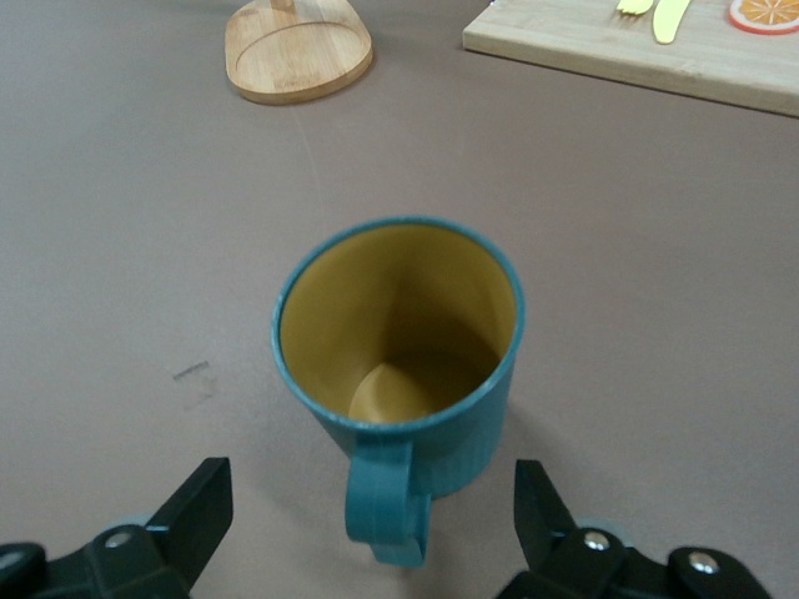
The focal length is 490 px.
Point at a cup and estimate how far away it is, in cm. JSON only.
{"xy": [397, 321], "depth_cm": 22.9}
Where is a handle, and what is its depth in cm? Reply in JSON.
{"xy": [387, 517], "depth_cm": 14.1}
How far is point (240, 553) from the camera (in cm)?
21.0
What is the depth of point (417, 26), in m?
0.47
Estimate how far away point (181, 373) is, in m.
0.27
